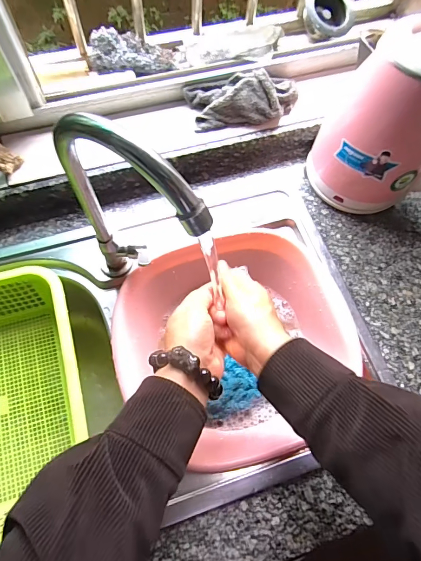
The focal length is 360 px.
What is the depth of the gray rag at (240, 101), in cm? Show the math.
Edge pixels: (191, 108), (293, 82)
Actual span ≈ 16.9 cm
Span in the image = √((293 − 191)² + (108 − 82)²) = 105 px
Distance from the camera = focal length × actual span / span in the image = 360 × 16.9 / 105 = 57.9 cm
